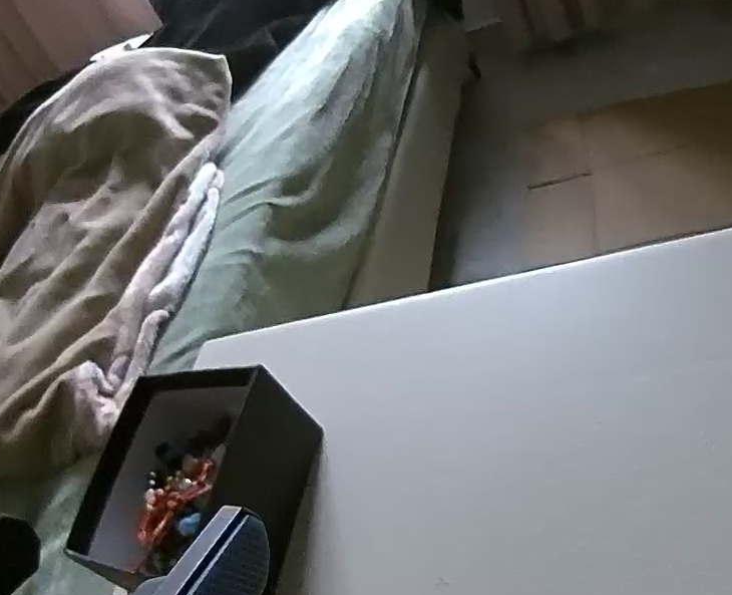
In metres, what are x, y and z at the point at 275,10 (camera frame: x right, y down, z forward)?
(-0.192, -0.523, 1.053)

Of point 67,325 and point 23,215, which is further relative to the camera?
point 23,215

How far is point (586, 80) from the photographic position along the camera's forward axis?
51.35 inches

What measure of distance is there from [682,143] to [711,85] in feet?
0.72

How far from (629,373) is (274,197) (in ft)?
1.45

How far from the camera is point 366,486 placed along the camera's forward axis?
0.29 metres

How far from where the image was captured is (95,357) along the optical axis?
18.80 inches

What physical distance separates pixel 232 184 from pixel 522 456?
491mm

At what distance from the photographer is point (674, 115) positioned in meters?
1.07

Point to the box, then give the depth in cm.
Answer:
(274, 479), 28.8 cm

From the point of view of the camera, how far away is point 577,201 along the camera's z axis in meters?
1.04

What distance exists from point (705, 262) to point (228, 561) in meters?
0.26

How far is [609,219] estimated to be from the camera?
96.6 cm

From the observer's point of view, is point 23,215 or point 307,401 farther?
point 23,215

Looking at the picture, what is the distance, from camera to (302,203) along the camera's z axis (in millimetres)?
648

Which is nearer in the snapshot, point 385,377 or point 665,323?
point 665,323

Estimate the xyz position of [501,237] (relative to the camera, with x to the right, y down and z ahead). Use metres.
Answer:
(0.237, -0.107, 1.066)

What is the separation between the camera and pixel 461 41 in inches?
54.81
